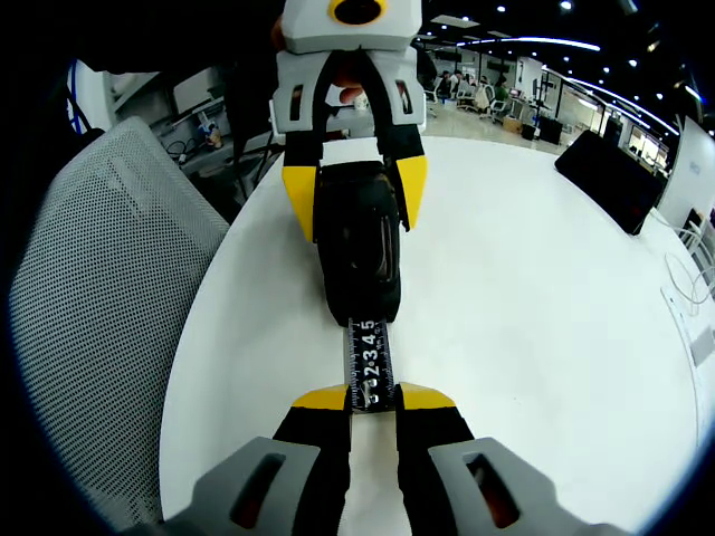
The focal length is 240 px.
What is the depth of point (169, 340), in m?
0.160
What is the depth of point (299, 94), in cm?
11.1
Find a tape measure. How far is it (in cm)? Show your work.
Pixel: (371, 365)
Edges: (350, 365), (390, 363)
Apparent size = sqrt((390 - 350)^2 + (365 - 363)^2) = 40 px
True size: about 2.2 cm
Depth = focal length * true size / apparent size = 240 * 2.2 / 40 = 13.2 cm
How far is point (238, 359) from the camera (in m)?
0.138
